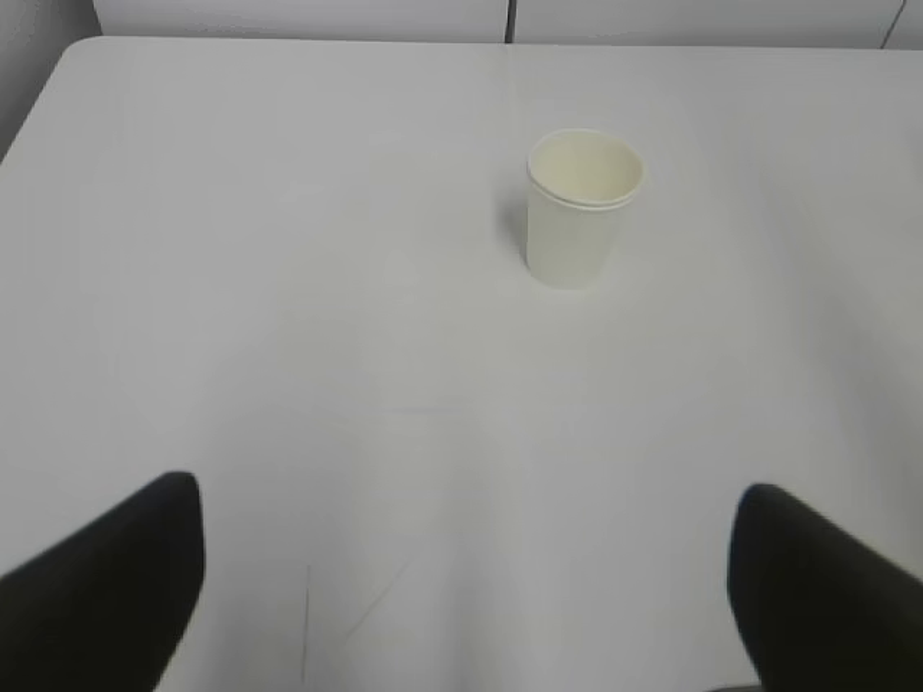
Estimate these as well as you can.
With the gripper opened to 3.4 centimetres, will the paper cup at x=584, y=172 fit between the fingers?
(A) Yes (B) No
(B)
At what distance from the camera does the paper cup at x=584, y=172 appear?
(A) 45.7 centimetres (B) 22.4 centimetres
(A)
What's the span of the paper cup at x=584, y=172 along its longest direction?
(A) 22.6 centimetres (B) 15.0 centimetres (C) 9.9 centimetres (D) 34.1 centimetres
(C)
